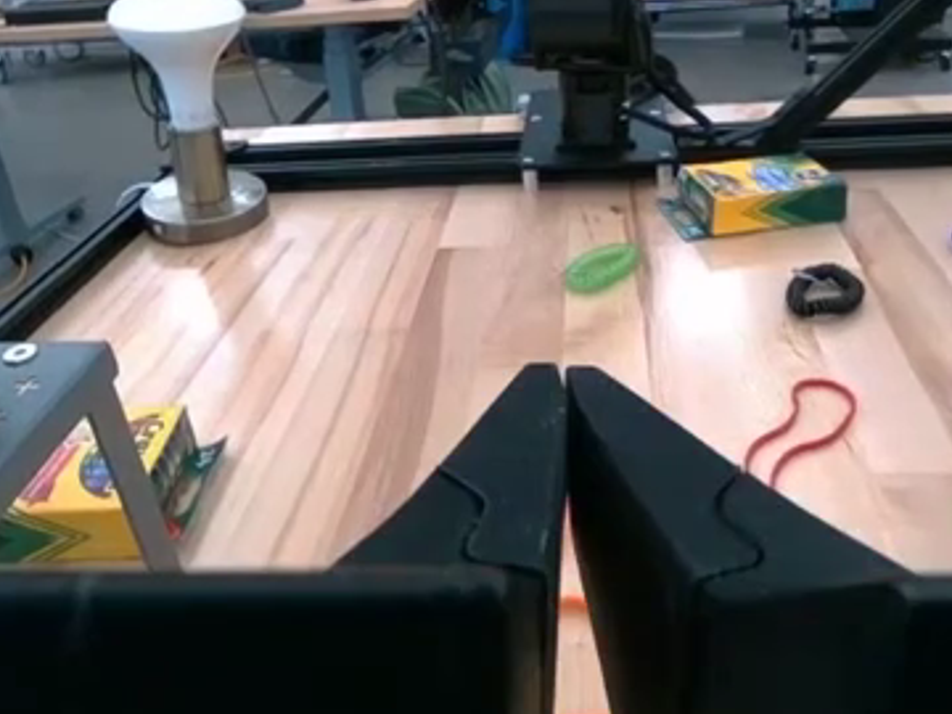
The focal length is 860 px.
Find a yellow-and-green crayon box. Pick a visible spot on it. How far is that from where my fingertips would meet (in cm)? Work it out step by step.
Where the fingertips would meet: at (567, 411), depth ~ 11.0 cm
Yellow-and-green crayon box: at (778, 191), depth ~ 58.5 cm
Forward = object depth - fingertip depth = 58.5 - 11.0 = 47.5 cm
Right of the fingertips ~ 18.8 cm
Down from the fingertips ~ -6.7 cm
Total distance = sqrt(forward**2 + right**2 + down**2) = sqrt(47.5**2 + 18.8**2 + (-6.7)**2) = 51.5 cm
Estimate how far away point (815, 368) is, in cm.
44.3
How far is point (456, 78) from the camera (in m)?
2.160
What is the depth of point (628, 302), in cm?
52.0
